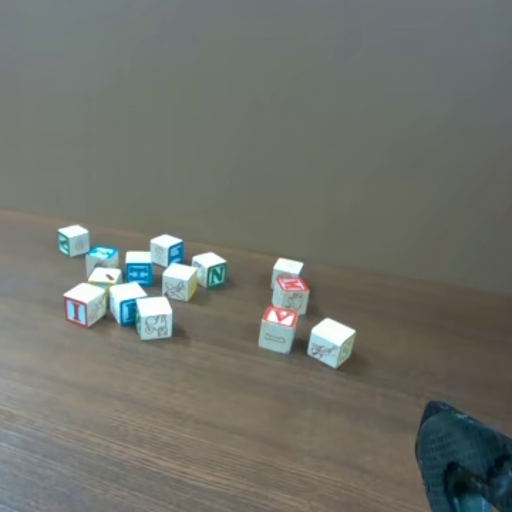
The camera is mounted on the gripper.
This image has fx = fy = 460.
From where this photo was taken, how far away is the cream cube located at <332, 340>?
About 41.4 cm

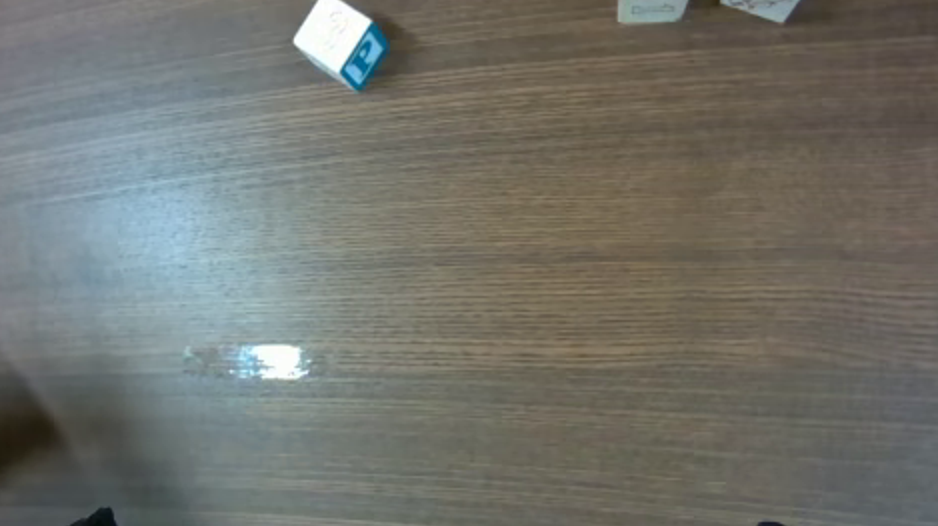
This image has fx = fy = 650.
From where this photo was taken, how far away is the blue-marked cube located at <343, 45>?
About 31.6 cm

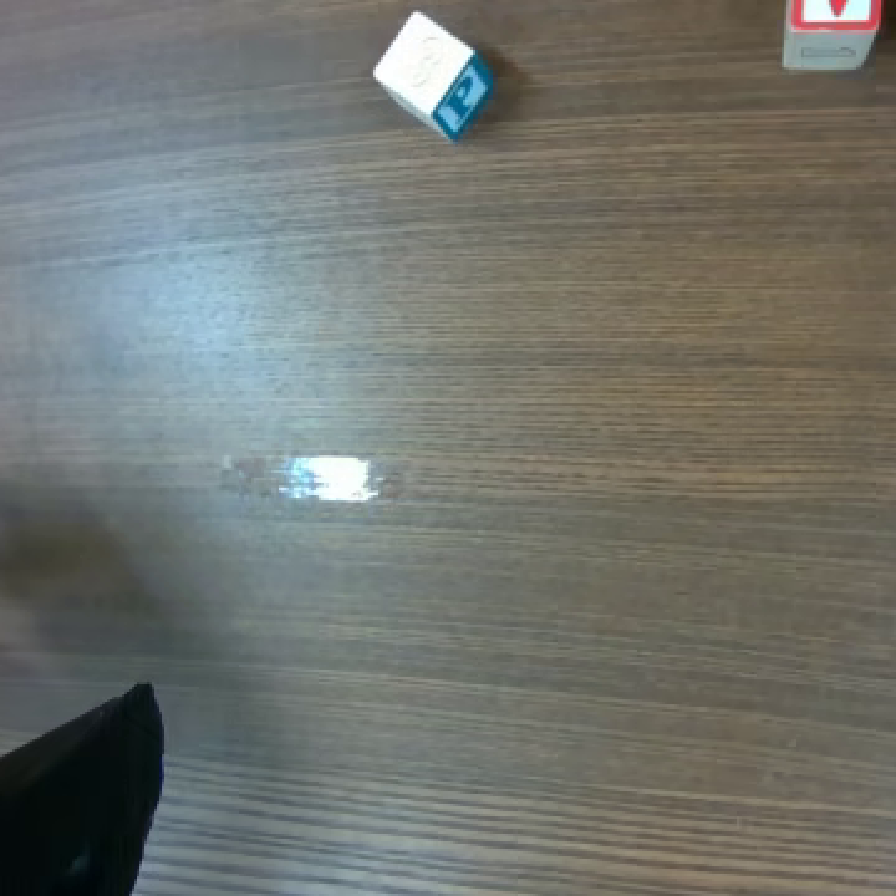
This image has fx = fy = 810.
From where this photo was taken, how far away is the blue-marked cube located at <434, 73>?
About 31.1 cm

